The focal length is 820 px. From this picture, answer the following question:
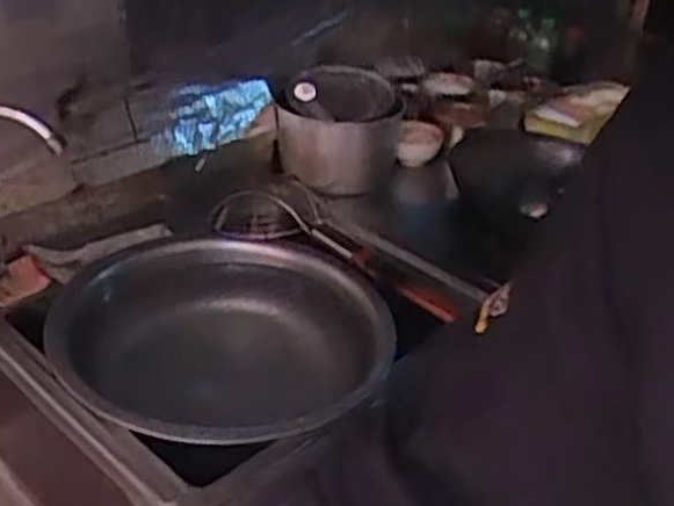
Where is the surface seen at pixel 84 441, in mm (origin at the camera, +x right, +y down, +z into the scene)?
(-278, 207, 892)

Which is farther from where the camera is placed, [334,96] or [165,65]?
[334,96]

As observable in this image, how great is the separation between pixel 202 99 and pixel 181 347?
459mm

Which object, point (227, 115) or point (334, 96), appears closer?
point (227, 115)

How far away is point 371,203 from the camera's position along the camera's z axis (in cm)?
156.3

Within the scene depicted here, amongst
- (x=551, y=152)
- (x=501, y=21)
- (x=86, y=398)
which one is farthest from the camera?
(x=501, y=21)

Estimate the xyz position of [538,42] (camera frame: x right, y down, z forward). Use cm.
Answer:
(48.9, -51.0, 200.3)

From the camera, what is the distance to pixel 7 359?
3.110 feet

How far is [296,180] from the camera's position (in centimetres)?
143.7

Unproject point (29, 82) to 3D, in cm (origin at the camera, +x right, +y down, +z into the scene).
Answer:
(-44.1, -24.4, 116.1)

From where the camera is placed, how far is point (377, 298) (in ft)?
3.957

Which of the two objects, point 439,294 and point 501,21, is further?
point 501,21

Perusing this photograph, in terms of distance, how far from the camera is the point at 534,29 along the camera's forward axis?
2.023 metres

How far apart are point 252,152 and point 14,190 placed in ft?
1.522

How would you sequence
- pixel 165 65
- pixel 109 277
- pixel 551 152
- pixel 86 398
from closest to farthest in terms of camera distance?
pixel 86 398 < pixel 109 277 < pixel 165 65 < pixel 551 152

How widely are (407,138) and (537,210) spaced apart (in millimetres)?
307

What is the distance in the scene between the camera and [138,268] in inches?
47.74

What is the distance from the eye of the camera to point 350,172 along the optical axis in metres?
1.491

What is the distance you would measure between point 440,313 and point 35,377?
1.872 ft

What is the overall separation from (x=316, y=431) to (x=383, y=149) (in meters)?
0.734

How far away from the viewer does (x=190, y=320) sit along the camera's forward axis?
1191mm

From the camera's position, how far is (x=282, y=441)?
35.97 inches

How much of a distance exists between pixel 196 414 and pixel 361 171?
58.6 centimetres
